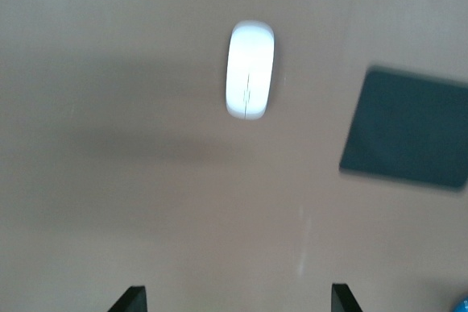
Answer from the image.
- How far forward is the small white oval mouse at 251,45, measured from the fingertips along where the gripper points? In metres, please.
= 0.247
